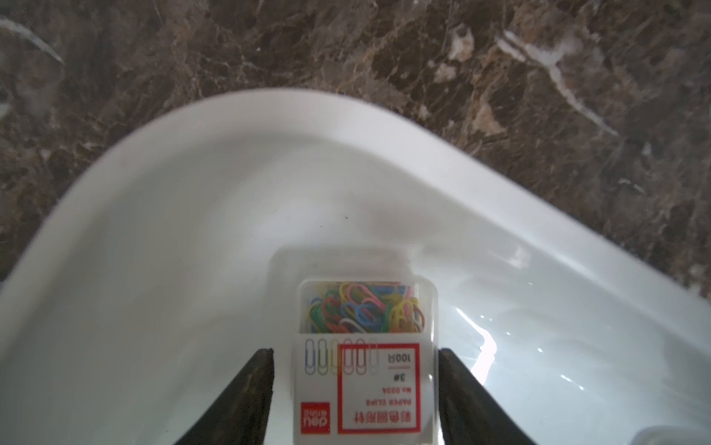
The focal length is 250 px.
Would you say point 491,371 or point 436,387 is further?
point 491,371

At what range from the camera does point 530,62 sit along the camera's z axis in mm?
117

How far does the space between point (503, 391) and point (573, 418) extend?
3.3 centimetres

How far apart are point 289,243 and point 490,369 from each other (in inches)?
4.05

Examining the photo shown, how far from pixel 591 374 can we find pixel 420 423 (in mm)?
87

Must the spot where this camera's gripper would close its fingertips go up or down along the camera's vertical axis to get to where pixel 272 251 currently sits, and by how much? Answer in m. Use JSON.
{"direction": "up", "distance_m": 0.038}

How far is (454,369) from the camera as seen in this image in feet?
0.27

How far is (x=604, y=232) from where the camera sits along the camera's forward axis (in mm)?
115

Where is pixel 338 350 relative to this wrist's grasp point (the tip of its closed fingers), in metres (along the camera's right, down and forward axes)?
(-0.005, -0.010, -0.011)

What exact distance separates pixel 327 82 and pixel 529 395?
160 mm

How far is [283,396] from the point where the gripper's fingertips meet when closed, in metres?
0.04

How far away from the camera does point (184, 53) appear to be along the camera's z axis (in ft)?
0.39

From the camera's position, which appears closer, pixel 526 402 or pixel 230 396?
pixel 230 396

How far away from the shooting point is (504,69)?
11.8 centimetres

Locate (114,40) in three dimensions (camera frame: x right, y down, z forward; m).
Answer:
(-0.115, -0.082, 0.120)

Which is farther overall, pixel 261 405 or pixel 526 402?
pixel 526 402

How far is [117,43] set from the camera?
0.393 feet

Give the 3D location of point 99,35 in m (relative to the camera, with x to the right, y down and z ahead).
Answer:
(-0.122, -0.084, 0.120)

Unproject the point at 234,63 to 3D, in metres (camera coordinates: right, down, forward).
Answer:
(-0.057, -0.071, 0.119)

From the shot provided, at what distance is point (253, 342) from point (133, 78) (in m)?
0.13

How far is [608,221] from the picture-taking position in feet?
0.38

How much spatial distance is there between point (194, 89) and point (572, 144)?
0.590ft

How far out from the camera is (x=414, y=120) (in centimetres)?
11.7

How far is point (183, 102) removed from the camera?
0.12 metres

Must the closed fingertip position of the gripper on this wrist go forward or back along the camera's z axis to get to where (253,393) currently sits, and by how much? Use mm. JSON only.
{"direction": "back", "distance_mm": 18}
